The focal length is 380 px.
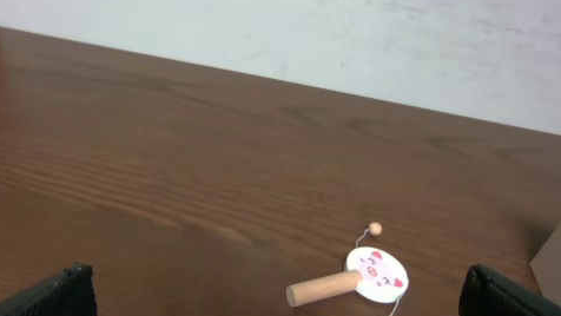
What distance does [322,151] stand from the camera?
45.7 centimetres

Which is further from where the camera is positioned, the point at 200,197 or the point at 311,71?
the point at 311,71

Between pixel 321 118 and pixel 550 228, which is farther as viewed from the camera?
pixel 321 118

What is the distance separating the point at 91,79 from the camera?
52.2 cm

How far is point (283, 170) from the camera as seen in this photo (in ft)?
1.357

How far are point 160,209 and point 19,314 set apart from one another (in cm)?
27.5

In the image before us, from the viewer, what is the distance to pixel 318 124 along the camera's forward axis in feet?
1.679

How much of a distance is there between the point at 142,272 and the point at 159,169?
12.8cm

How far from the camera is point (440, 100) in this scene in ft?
1.933

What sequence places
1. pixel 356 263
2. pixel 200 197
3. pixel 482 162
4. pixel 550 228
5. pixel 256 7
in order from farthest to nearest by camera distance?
pixel 256 7 → pixel 482 162 → pixel 550 228 → pixel 200 197 → pixel 356 263

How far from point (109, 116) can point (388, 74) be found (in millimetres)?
396

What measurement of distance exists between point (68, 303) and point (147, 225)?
245mm

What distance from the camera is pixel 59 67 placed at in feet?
1.764

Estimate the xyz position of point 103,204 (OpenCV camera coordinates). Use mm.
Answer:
(-156, 41, 332)

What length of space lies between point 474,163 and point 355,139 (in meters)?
0.153

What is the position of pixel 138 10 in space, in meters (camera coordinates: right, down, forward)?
(-0.221, -0.230, 0.584)

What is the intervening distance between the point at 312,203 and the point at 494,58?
367 millimetres

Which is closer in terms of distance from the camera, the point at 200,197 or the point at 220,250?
the point at 220,250

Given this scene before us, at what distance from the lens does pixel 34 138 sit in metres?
0.394

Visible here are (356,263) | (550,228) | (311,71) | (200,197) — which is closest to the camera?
(356,263)

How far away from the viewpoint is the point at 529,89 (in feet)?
1.831

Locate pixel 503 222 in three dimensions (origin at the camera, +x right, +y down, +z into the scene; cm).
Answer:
(23.0, 6.6, 39.8)

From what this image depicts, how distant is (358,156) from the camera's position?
461 mm
